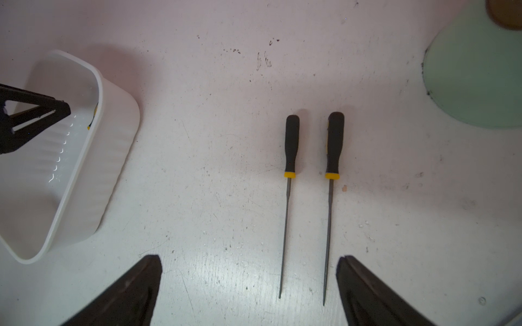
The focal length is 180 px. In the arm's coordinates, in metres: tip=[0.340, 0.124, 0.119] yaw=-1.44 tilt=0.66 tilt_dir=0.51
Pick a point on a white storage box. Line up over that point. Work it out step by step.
White storage box: at (58, 177)
Going straight down, the gripper lands at: (282, 227)
Gap right in the picture ≈ -0.383 m
Gap up in the picture ≈ 0.055 m
Picture right, in the arm's axes = (cos(yaw), sin(yaw)) = (cos(-1.44), sin(-1.44)) = (0.130, -0.991)
Picture up, in the arm's axes = (-sin(yaw), cos(yaw)) = (0.991, 0.130)
Move = gap right · picture right + gap up · picture up = -0.383 · (0.130, -0.991) + 0.055 · (0.991, 0.130) = (0.005, 0.387) m
Goal = tip + move = (0.340, 0.124) + (0.005, 0.387) = (0.345, 0.511) m
Length of the move = √(0.005² + 0.387²) = 0.387 m
Lined up already (within 0.02 m)? 0.387 ≥ 0.02, so no
